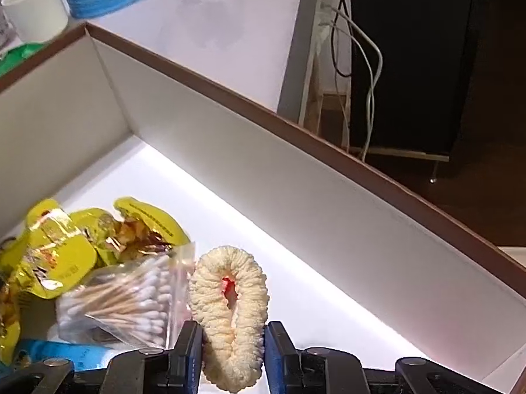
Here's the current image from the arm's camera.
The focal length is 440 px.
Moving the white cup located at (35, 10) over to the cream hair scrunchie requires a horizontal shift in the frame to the right.
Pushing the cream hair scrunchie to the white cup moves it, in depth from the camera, farther
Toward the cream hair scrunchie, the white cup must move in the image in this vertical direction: down.
